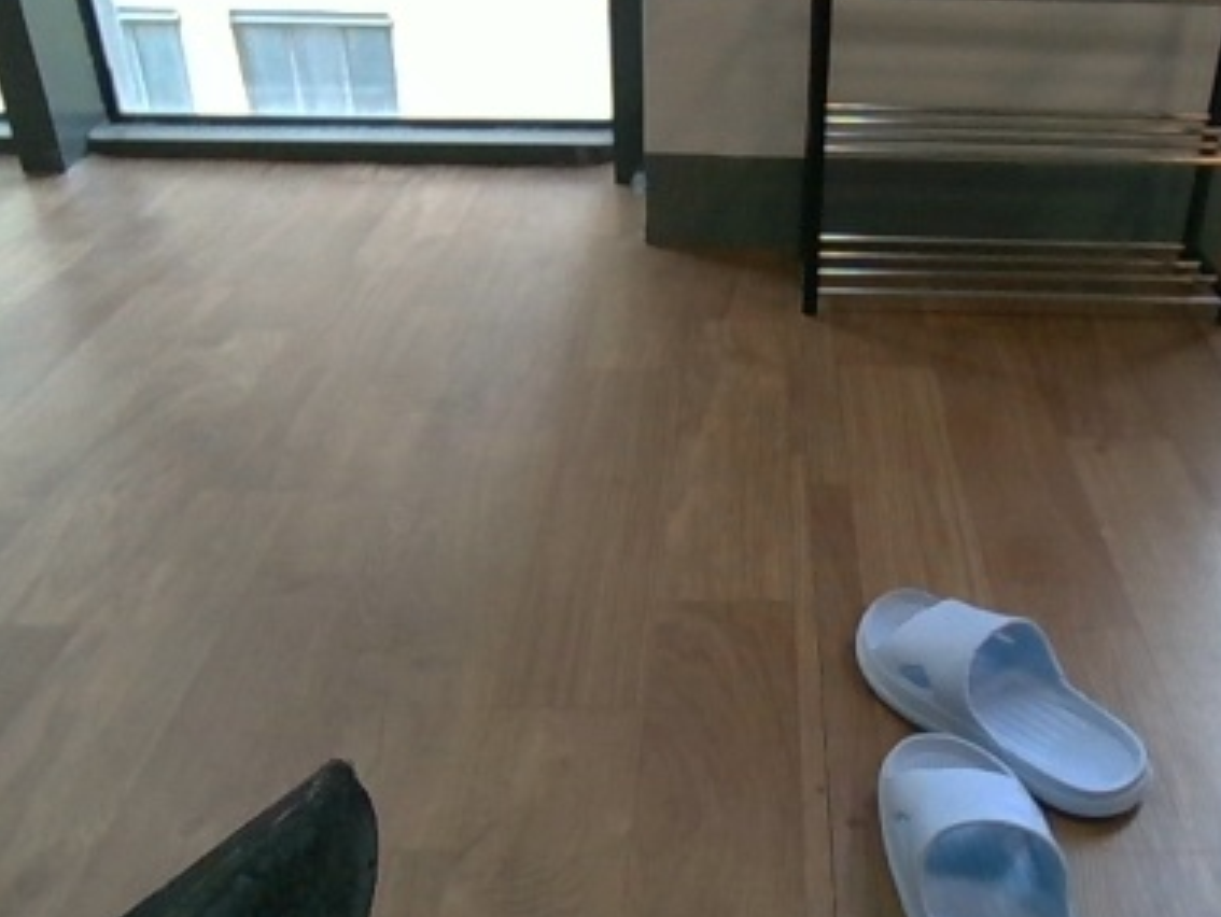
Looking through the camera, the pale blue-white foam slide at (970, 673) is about 83.0 centimeters away.
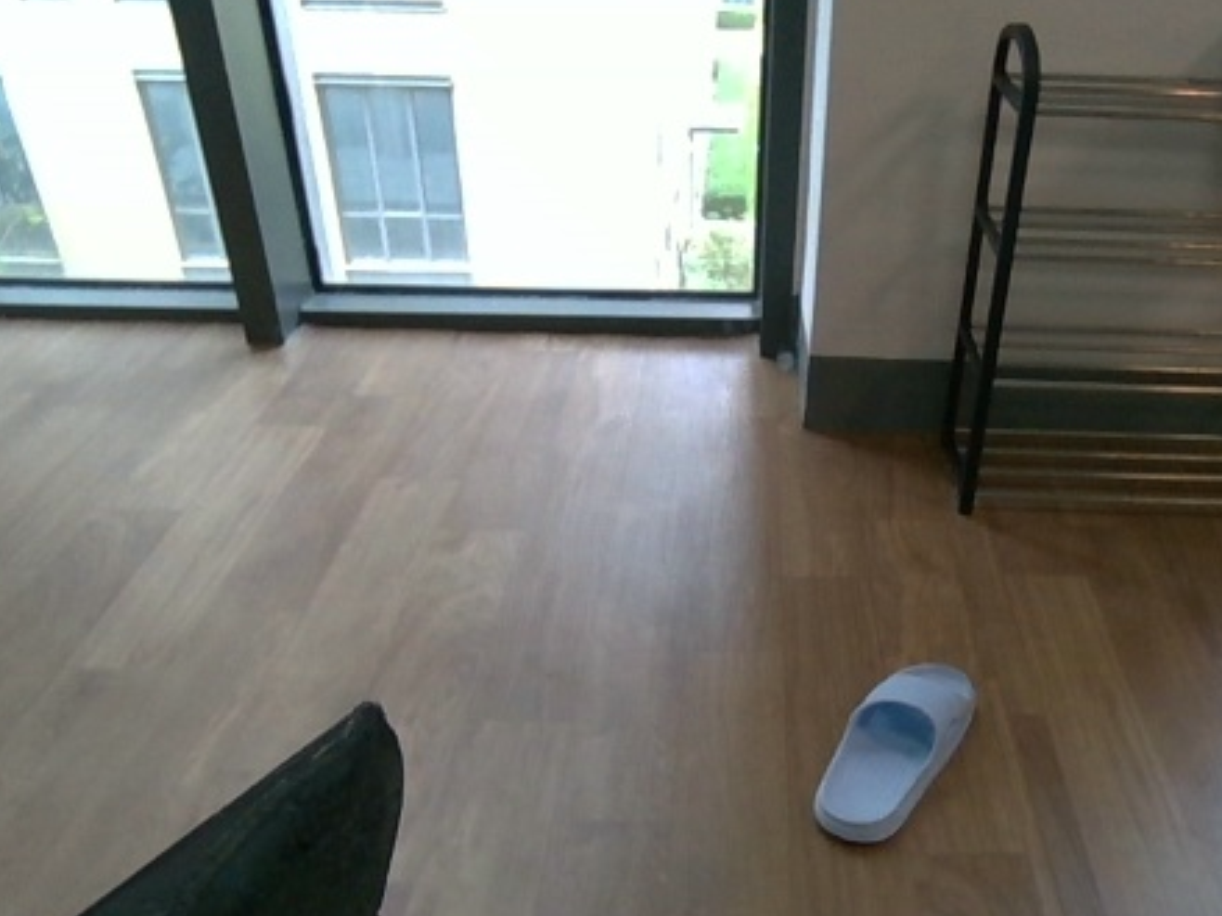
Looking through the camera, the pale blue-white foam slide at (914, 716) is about 94.2 centimeters away.
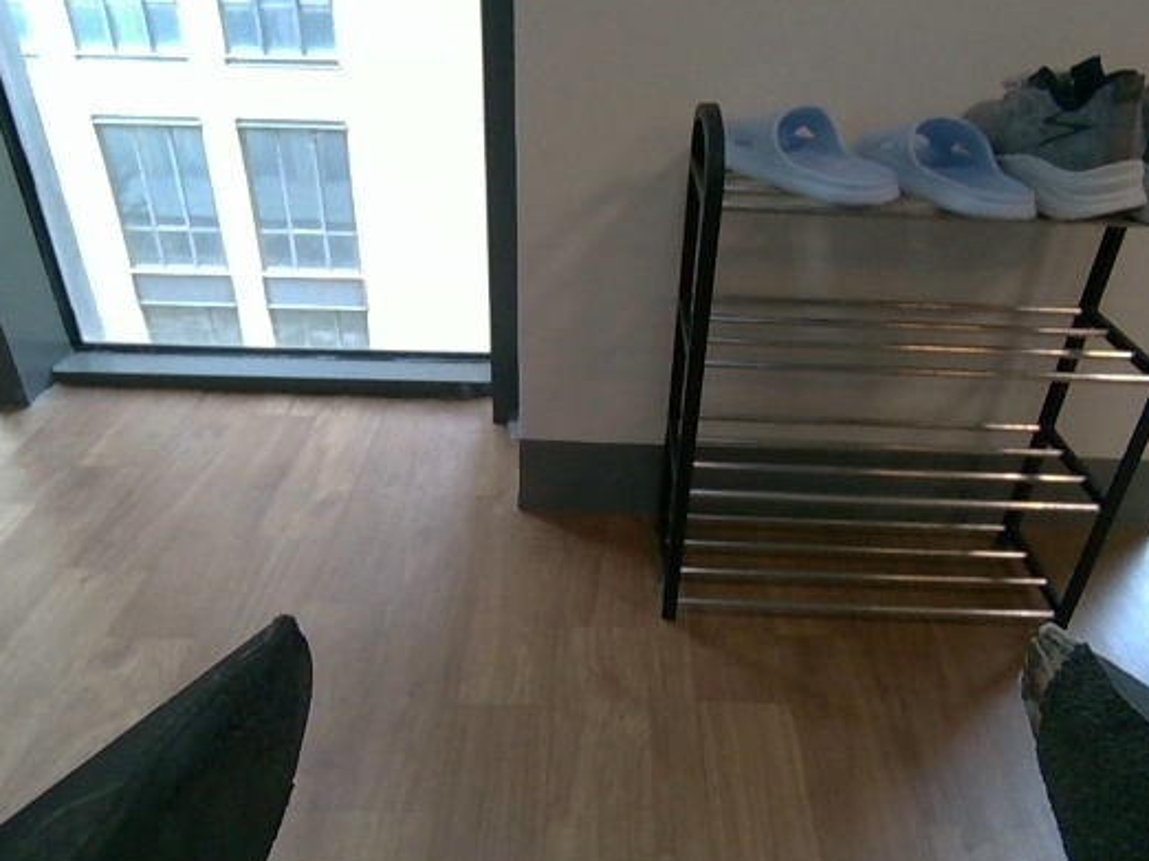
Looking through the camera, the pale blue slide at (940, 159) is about 81.5 centimeters away.
